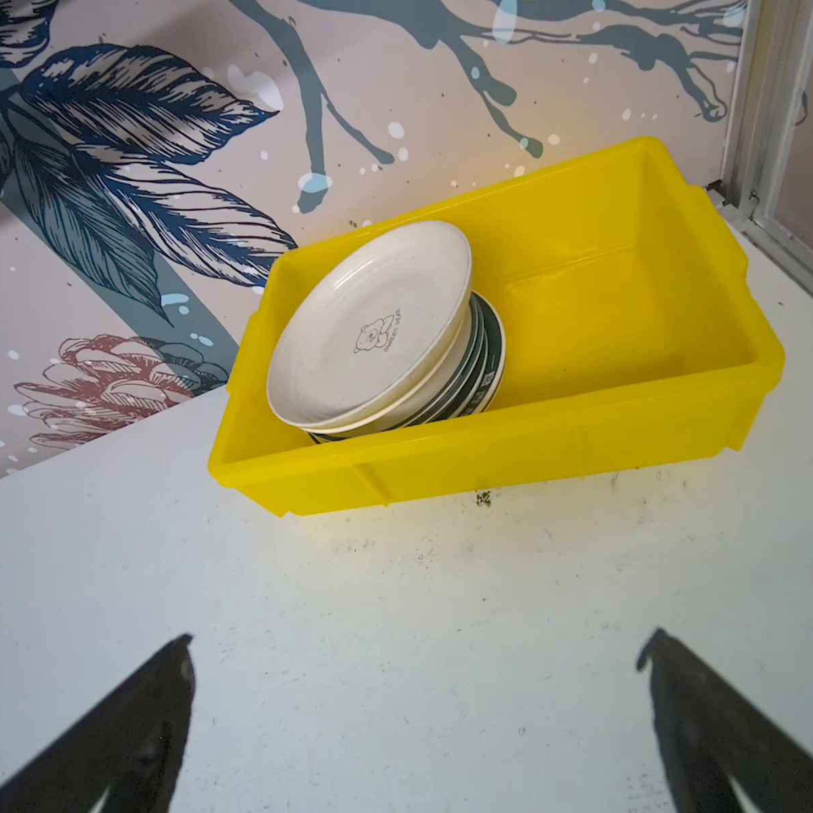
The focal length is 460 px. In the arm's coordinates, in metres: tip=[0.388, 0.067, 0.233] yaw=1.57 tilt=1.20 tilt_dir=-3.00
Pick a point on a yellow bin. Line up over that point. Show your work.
Yellow bin: at (585, 451)
Going straight down, the gripper lands at: (556, 754)
Offset right in the image ≈ 0.054 m
Offset up in the image ≈ 0.146 m
Image right, in the arm's axes = (cos(yaw), sin(yaw)) = (cos(1.57), sin(1.57)) = (0.001, 1.000)
Image up, in the arm's axes = (-sin(yaw), cos(yaw)) = (-1.000, 0.001)
Move = offset right × image right + offset up × image up = 0.054 × (0.001, 1.000) + 0.146 × (-1.000, 0.001) = (-0.146, 0.054) m
Target = tip + move = (0.388, 0.067) + (-0.146, 0.054) = (0.242, 0.121) m
Length of the move = √((-0.146)² + 0.054²) = 0.156 m
Lined up before the move (within 0.02 m)? 0.156 ≥ 0.02, so no
